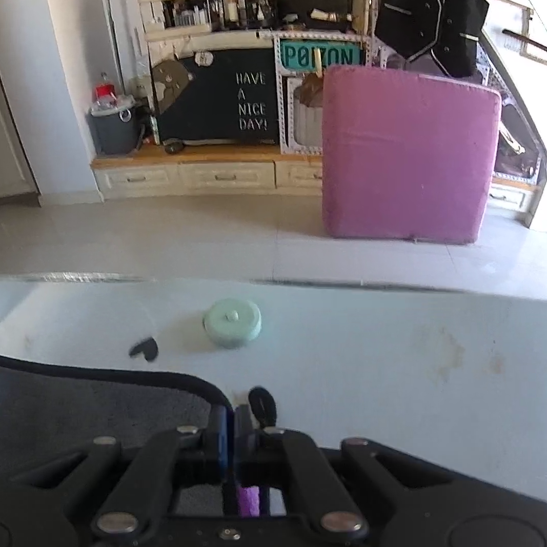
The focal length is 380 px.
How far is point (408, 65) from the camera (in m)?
1.190
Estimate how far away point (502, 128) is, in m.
1.296
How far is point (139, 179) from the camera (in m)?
1.908
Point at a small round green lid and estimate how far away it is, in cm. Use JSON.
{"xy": [233, 322], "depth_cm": 33.5}
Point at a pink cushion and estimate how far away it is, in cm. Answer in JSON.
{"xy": [409, 153], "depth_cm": 130.1}
